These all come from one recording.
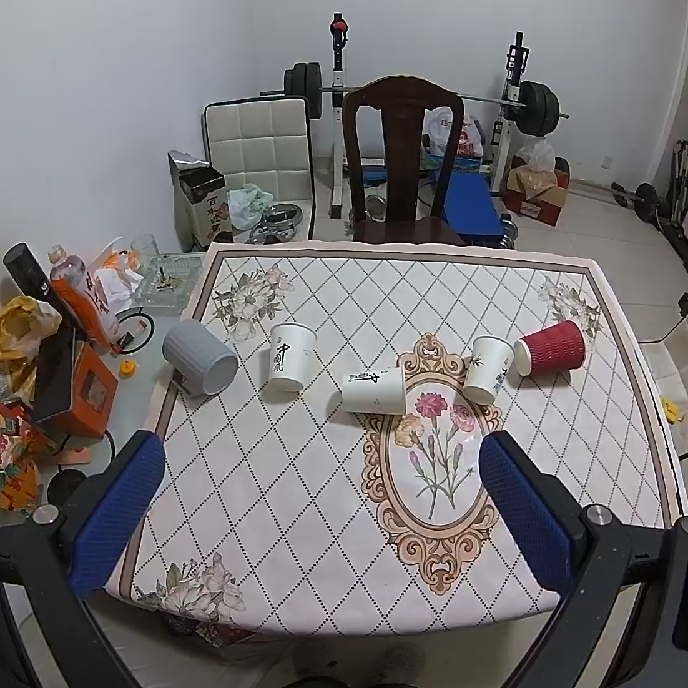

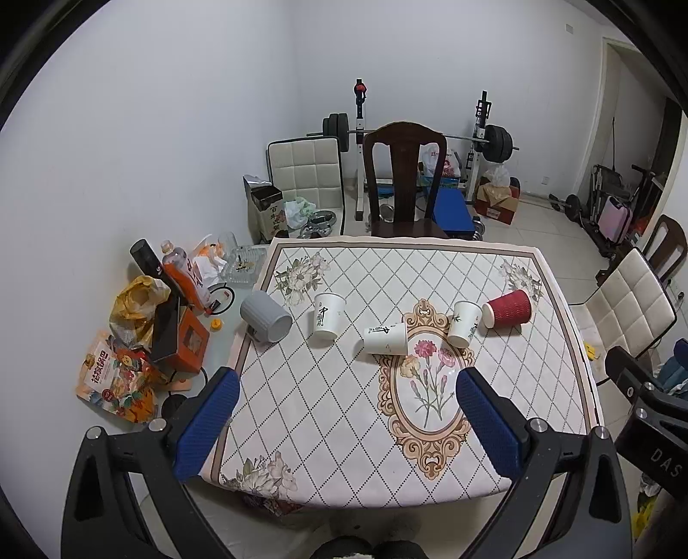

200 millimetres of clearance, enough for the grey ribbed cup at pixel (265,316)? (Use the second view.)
Yes.
